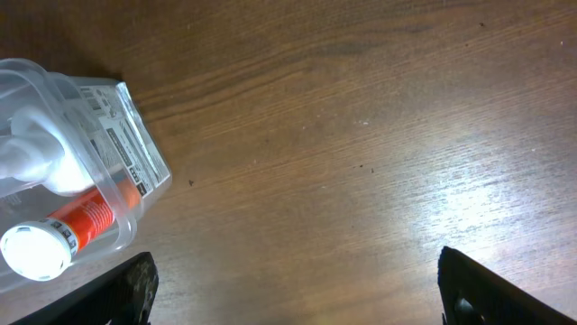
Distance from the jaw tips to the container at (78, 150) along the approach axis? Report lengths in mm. About 93 mm
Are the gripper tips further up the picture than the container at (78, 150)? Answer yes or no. No
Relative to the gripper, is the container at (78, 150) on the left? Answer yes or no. Yes
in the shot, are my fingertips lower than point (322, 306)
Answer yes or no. No
